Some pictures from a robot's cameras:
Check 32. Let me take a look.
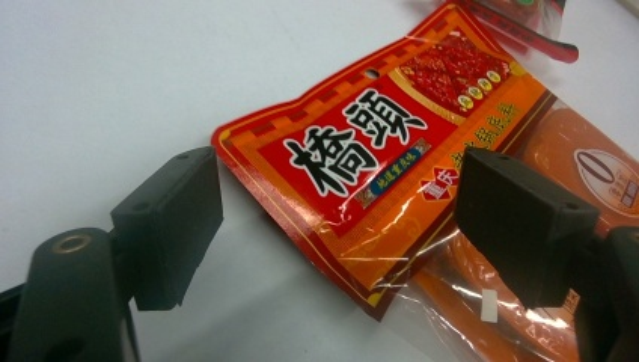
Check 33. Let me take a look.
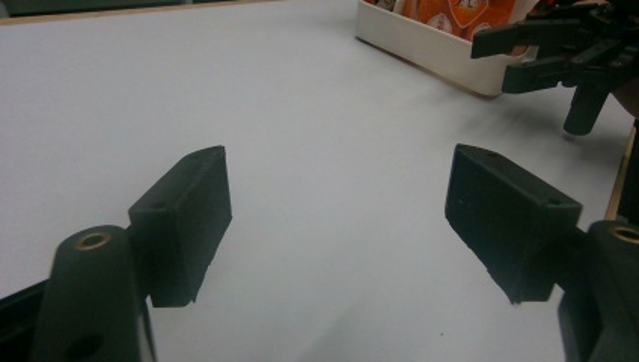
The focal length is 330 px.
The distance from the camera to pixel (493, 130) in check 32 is 16cm.
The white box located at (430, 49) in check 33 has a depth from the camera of 39cm.
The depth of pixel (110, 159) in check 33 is 21cm.
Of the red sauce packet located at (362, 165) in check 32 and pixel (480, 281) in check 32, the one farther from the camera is the red sauce packet located at (362, 165) in check 32.
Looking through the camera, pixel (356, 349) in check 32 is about 11cm away.
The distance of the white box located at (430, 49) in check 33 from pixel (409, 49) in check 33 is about 3cm.
